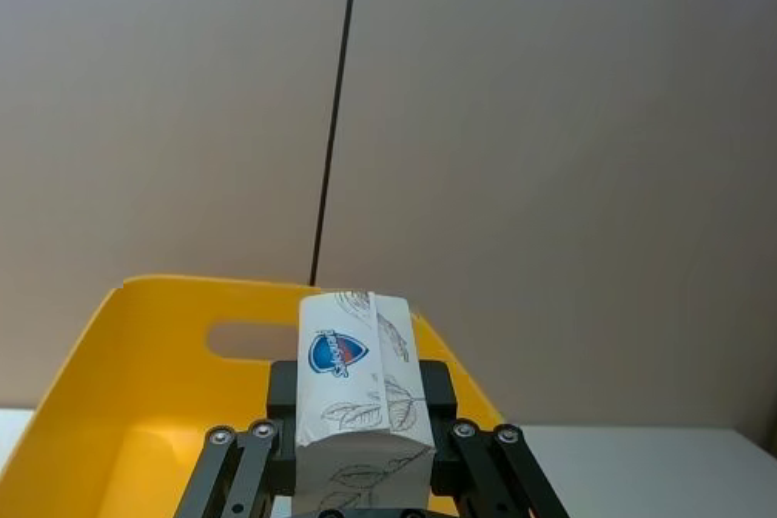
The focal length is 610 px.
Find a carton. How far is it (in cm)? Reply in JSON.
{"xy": [355, 380], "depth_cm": 15.2}
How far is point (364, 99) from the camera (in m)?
0.422
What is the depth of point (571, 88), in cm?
44.4
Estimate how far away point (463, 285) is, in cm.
48.1
